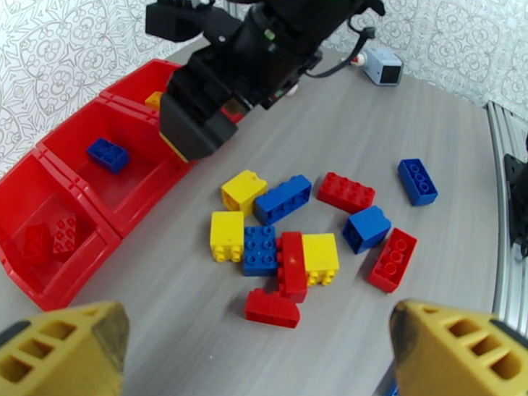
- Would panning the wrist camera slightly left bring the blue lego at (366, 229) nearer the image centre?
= no
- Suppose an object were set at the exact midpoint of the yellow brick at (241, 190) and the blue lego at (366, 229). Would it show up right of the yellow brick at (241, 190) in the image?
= yes
